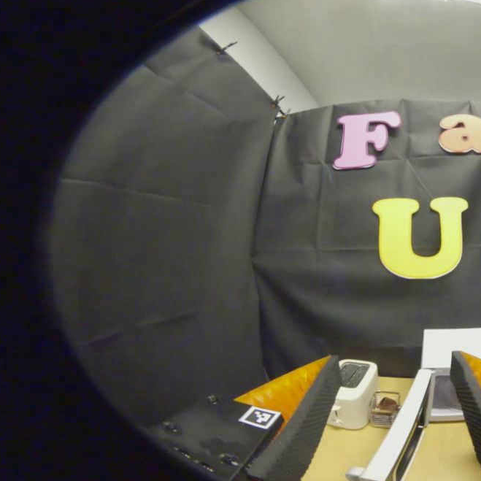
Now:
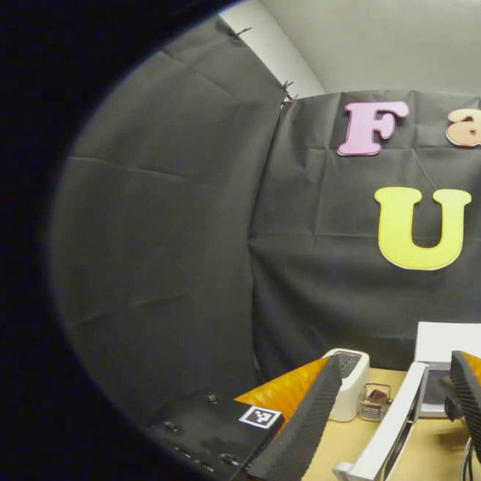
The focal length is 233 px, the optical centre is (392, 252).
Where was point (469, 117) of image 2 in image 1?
[461, 123]
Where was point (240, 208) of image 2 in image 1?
[241, 226]
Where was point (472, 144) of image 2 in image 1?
[465, 150]
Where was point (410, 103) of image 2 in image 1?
[401, 112]
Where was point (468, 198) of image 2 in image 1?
[464, 204]
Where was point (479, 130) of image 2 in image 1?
[471, 135]
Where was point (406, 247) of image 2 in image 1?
[407, 257]
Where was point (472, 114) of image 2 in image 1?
[463, 119]
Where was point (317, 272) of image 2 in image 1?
[322, 286]
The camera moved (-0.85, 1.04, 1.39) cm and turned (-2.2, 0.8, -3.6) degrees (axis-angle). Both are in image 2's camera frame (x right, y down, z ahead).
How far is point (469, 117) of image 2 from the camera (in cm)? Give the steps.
In image 1: (461, 123)
Lens distortion: too large to triangulate
Depth by eye ≈ 88.5 cm
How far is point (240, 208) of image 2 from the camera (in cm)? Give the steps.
In image 1: (241, 226)
Lens distortion: too large to triangulate
Depth by eye ≈ 72.7 cm
